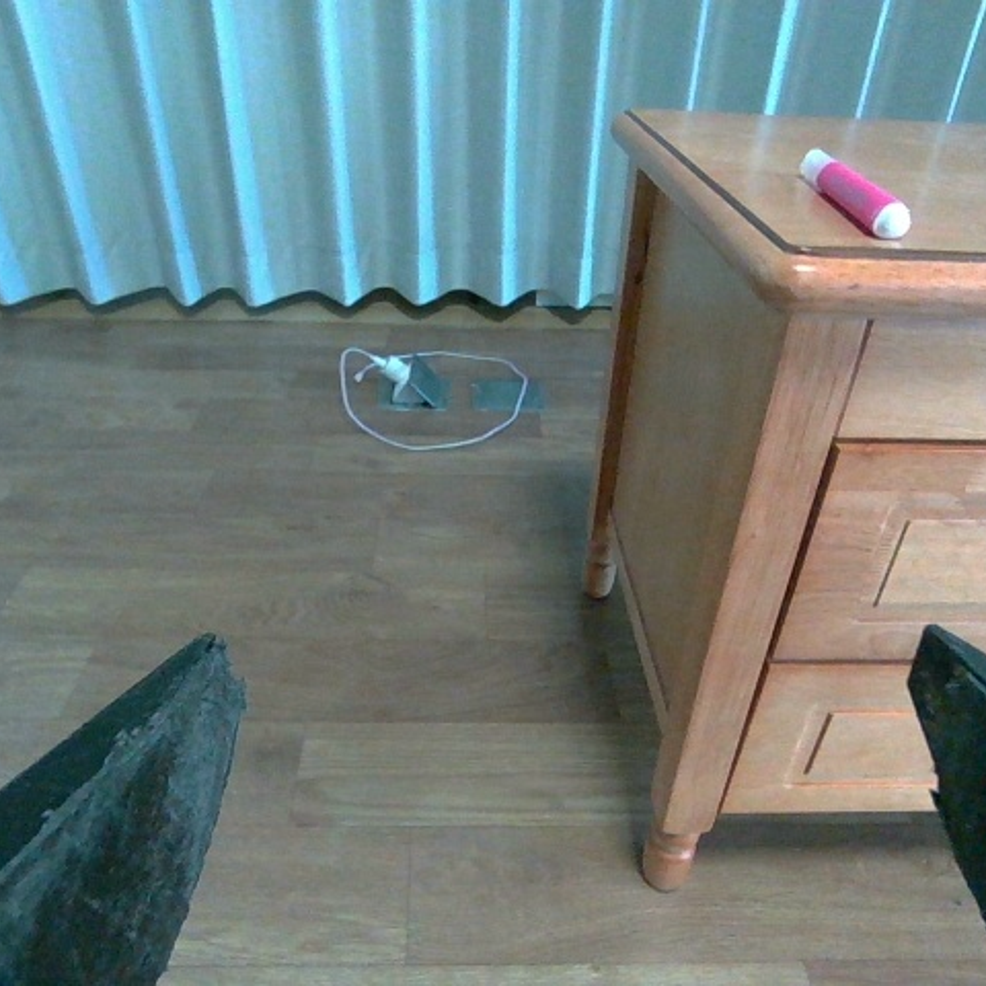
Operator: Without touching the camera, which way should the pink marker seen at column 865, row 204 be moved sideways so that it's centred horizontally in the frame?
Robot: left
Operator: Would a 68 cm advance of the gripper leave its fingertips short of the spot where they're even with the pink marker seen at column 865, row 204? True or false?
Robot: false
